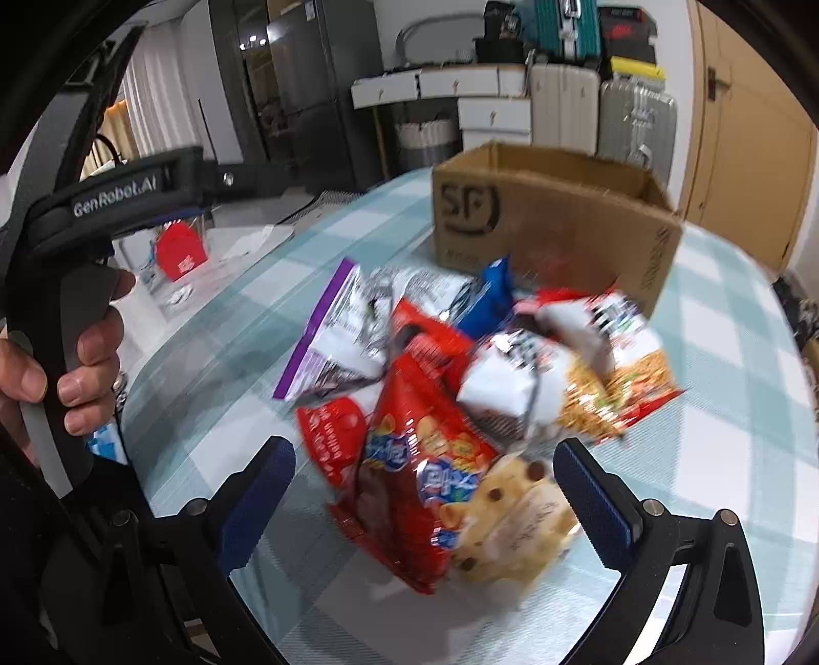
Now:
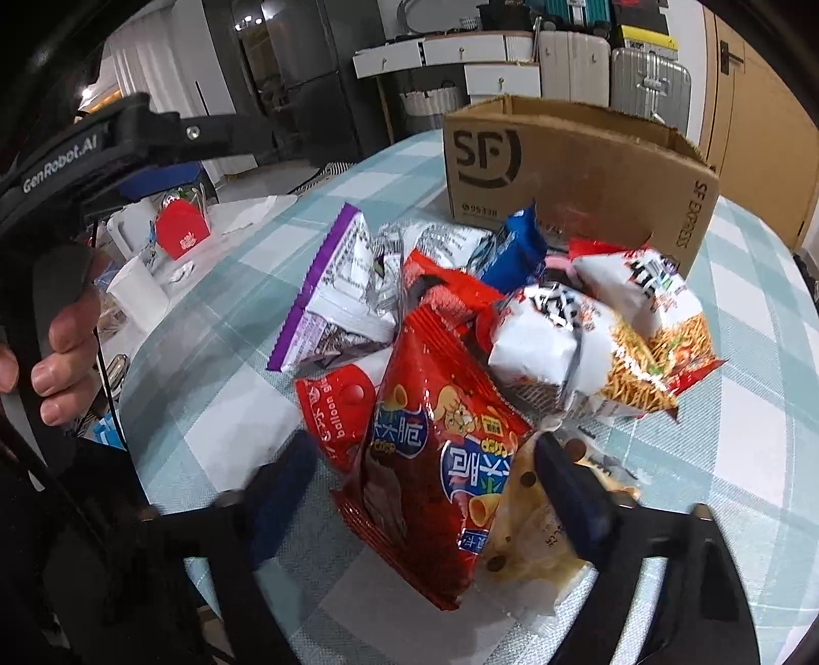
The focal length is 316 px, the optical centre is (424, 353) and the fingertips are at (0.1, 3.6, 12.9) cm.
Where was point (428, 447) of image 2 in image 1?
[409, 463]
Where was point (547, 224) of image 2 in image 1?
[524, 269]
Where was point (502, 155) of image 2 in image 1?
[484, 208]
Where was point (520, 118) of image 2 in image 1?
[502, 173]
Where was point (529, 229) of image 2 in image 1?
[503, 279]
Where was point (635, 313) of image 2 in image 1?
[593, 353]
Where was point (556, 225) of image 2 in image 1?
[532, 270]
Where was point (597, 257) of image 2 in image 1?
[561, 304]
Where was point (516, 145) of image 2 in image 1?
[497, 199]
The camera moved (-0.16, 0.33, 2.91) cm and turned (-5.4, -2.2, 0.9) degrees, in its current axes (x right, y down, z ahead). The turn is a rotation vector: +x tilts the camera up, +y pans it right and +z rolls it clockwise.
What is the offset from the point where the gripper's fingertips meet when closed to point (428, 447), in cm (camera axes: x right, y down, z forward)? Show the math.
In image 1: (409, 463)
Lens distortion: too large to triangulate
Depth by eye ≈ 9.3 cm
Right of the camera = (x − centre x) × depth ÷ focal length = (428 − 424) × 9.3 ÷ 316 = 0.1 cm
Down from the camera = (y − centre y) × depth ÷ focal length = (447 − 353) × 9.3 ÷ 316 = 2.8 cm
Offset = (right, down, depth) − fingertips = (0.1, 2.8, 9.3) − (0.1, 3.6, 12.9) = (0.0, -0.8, -3.6) cm
If I closed now, would that point be between the fingertips? maybe
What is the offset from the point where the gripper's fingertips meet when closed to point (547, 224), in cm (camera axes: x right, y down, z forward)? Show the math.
In image 1: (524, 269)
Lens distortion: too large to triangulate
Depth by eye ≈ 21.8 cm
Right of the camera ≈ 9.6 cm
Down from the camera ≈ -10.1 cm
Offset = (right, down, depth) − fingertips = (9.6, -10.1, 21.8) − (0.1, 3.6, 12.9) = (9.5, -13.7, 8.9) cm
If I closed now, would that point be between the fingertips? no
